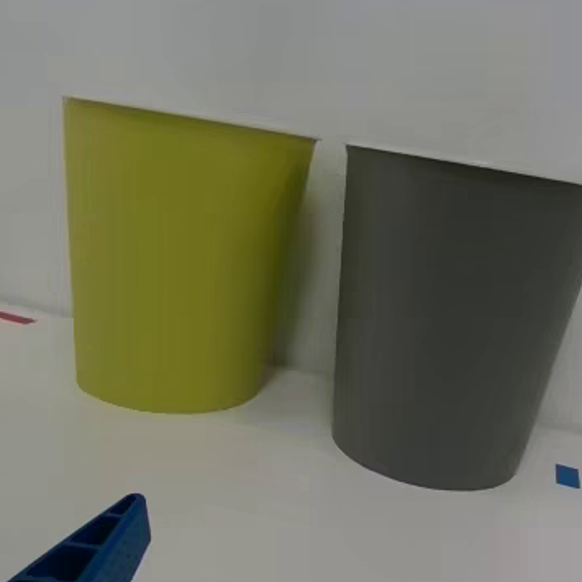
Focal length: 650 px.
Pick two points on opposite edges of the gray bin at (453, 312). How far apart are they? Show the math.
True span ~ 16.0 cm
Opposite edges: (340, 307), (558, 345)
Span in pixels = sqrt((558 - 340)**2 + (345 - 307)**2) = 221 px
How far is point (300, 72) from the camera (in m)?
0.584
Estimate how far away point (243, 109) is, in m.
0.603
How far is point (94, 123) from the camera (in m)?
0.434
